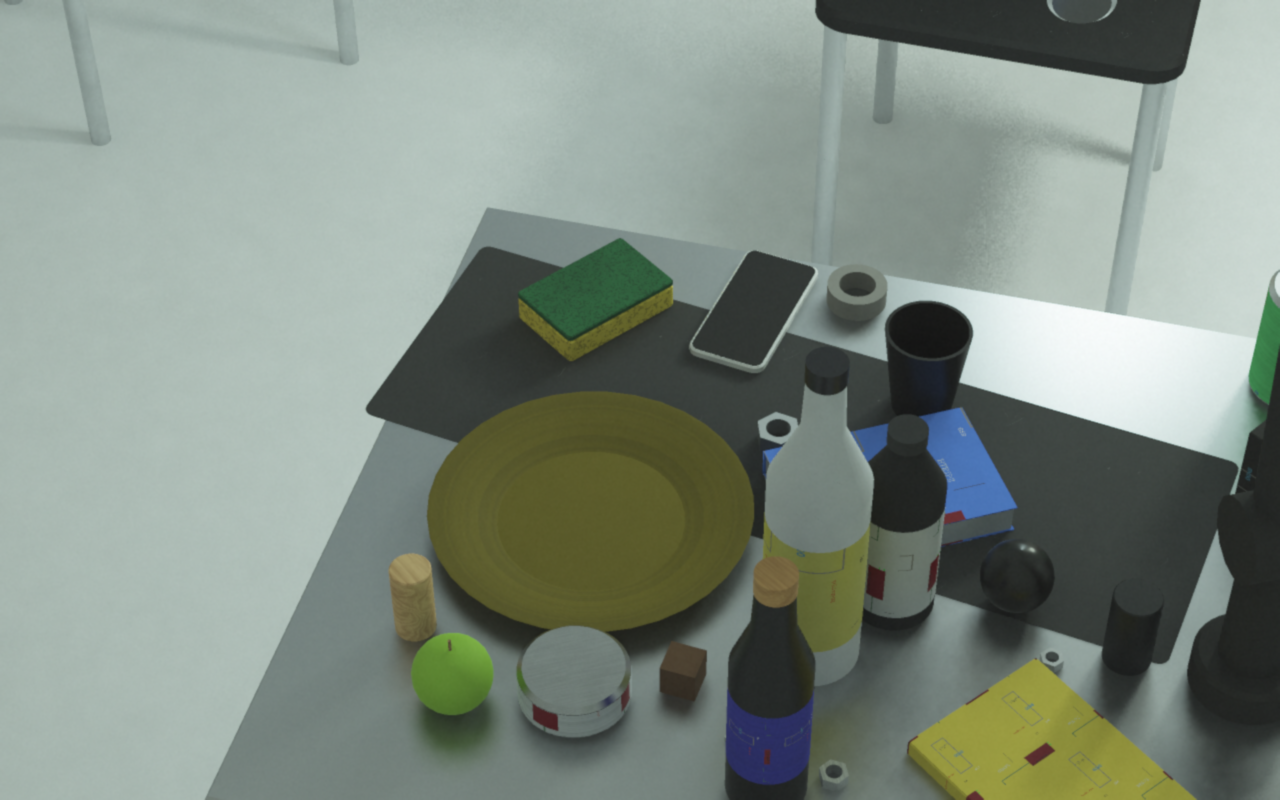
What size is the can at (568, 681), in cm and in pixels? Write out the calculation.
Real span ≈ 8.4 cm
Opposite edges: (517, 681), (631, 681)
Apparent span = 631 - 517 = 114 px
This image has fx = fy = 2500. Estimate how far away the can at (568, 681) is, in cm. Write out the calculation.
Depth = focal length * real span / apparent span = 2500 * 8.4 / 114 = 184.2 cm
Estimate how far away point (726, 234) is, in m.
3.353
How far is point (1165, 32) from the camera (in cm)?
290.2
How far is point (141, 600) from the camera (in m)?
2.902
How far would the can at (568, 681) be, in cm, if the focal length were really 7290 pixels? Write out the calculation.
Depth = focal length * real span / apparent span = 7290 * 8.4 / 114 = 537.2 cm
